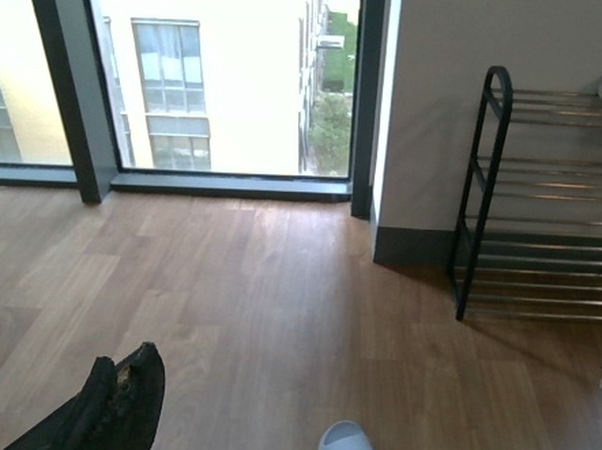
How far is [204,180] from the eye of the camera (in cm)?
168.5

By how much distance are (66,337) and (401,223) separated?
75.0 centimetres

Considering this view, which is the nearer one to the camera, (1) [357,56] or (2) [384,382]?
(2) [384,382]

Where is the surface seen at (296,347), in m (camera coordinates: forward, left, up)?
(1.058, 0.008, -0.240)

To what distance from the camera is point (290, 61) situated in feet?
5.106

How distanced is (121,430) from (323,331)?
103.0 cm

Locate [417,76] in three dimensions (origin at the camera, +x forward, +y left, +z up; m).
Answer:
(1.063, -0.229, 0.289)

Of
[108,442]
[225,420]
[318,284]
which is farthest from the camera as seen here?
[318,284]

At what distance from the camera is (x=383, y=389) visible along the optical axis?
959 mm

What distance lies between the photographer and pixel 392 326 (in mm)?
1097

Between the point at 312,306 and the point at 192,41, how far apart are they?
86.5 centimetres

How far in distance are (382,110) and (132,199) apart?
2.584ft

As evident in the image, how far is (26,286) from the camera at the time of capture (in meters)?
1.252

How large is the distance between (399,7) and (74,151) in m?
0.973

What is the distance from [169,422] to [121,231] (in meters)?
0.665

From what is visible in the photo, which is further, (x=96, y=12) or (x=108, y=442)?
(x=96, y=12)

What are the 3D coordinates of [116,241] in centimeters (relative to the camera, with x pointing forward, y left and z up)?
(140.6, 46.7, -4.3)

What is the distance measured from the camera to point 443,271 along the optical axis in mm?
1252

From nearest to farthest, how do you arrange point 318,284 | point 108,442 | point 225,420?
point 108,442, point 225,420, point 318,284

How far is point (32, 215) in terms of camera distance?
5.033ft

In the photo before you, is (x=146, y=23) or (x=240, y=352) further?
(x=146, y=23)

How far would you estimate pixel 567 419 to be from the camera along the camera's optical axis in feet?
2.905

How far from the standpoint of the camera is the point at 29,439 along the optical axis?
0.074m
